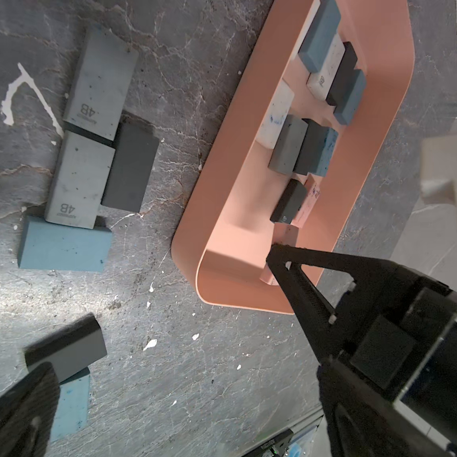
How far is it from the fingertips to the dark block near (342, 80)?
Around 27.6 cm to the dark block near (342, 80).

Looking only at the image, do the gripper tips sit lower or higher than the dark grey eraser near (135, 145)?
In the image, the gripper tips appear lower than the dark grey eraser near (135, 145).

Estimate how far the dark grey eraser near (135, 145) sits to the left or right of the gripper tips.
Probably 3.0 cm left.

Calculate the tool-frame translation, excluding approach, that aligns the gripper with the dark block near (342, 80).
Move the gripper 14.3 cm right and 9.1 cm up.

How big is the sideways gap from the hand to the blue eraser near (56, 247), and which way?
7.1 cm left or so.

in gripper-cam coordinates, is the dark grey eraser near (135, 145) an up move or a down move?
Up, in its own frame.

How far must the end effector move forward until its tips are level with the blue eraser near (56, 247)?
6.0 cm.

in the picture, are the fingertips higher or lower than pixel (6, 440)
The fingertips are higher in the picture.

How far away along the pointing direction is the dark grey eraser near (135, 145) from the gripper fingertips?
9.3 cm forward.

